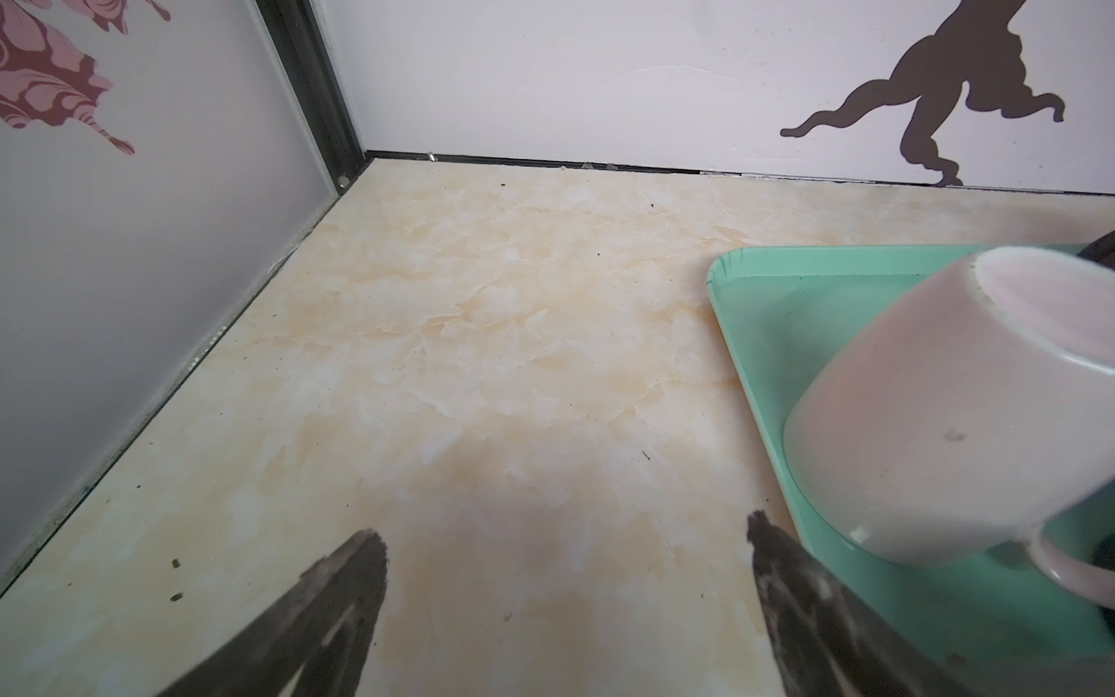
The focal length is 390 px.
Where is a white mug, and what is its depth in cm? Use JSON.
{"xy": [950, 431], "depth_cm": 12.7}
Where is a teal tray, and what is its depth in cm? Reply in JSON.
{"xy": [795, 298], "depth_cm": 26.7}
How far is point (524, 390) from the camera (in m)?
0.22
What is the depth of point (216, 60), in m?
0.29
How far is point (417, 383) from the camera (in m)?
0.22
